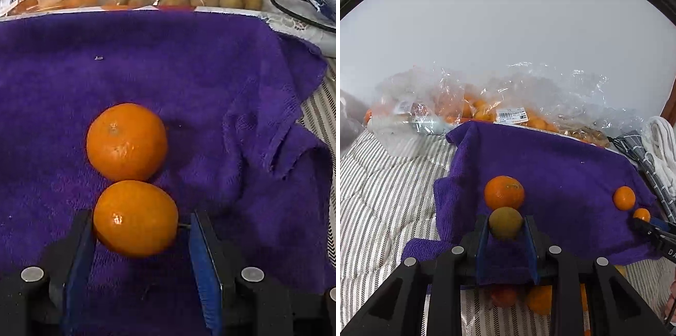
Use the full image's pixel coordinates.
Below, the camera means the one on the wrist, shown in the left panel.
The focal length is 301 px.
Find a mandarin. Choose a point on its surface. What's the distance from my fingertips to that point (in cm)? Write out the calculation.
Where the fingertips would meet: pixel (144, 223), depth ~ 12.9 cm
Mandarin: pixel (135, 218), depth ~ 10.3 cm
Ahead = object depth - fingertip depth = 10.3 - 12.9 = -2.6 cm
Right of the fingertips ~ -0.3 cm
Down from the fingertips ~ -0.9 cm
Straight-line distance = sqrt(ahead**2 + right**2 + down**2) = sqrt((-2.6)**2 + (-0.3)**2 + (-0.9)**2) = 2.8 cm
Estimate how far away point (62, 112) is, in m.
0.19
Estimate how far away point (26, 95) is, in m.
0.21
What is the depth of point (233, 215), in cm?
13.3
